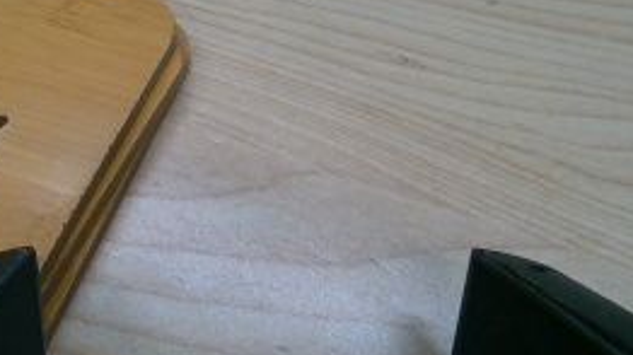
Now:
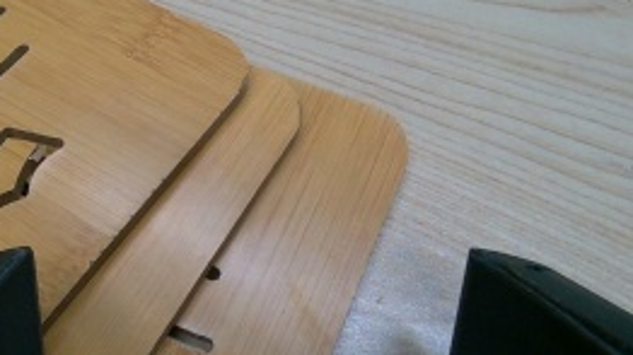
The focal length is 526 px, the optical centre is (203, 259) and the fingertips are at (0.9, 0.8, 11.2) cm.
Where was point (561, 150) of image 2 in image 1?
[336, 44]
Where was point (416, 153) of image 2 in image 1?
[203, 56]
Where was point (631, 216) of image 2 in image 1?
[392, 95]
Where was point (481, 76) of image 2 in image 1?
out of view
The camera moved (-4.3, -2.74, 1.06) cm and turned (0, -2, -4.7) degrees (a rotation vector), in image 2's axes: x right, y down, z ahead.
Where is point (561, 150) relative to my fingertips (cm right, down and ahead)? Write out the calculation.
In image 1: (336, 44)
Lens distortion: small
Without the rotation = (336, 44) rotated by (0, 2, 4.7) degrees = (373, 54)
Parallax in x = 373 - 561 = -188 px
Pixels from centre = 373 - 203 = 170 px
Depth = (focal length × move right - pixels from centre × move ahead) / parallax = (526 × (-4.3) - 170 × 1.06) / (-188) = (-2261.8 - 180.2) / (-188) = -2442 / (-188) = 13.0 cm
Right of the camera ≈ 9.0 cm
Down from the camera ≈ -2.7 cm
From the fingertips = (right, down, depth) - fingertips = (9.0, -2.7, 13.0) - (0.9, 0.8, 11.2) = (8.1, -3.5, 1.8) cm
Is that point where the fingertips would close? no
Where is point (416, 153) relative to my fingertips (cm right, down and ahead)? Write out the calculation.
In image 1: (203, 56)
Lens distortion: small
Without the rotation = (203, 56) rotated by (0, 2, 4.7) degrees = (238, 57)
Parallax in x = 238 - 416 = -178 px
Pixels from centre = 238 - 203 = 35 px
Depth = (focal length × move right - pixels from centre × move ahead) / parallax = (526 × (-4.3) - 35 × 1.06) / (-178) = (-2261.8 - 37.1) / (-178) = -2298.9 / (-178) = 12.9 cm
Right of the camera = (x - centre x) × depth / focal length = (416 - 203) × 12.9 / 526 = 5.2 cm
Down from the camera = (y - centre y) × depth / focal length = (153 - 259) × 12.9 / 526 = -2.6 cm
From the fingertips = (right, down, depth) - fingertips = (5.2, -2.6, 12.9) - (0.9, 0.8, 11.2) = (4.3, -3.4, 1.7) cm
Is that point where the fingertips would close? no
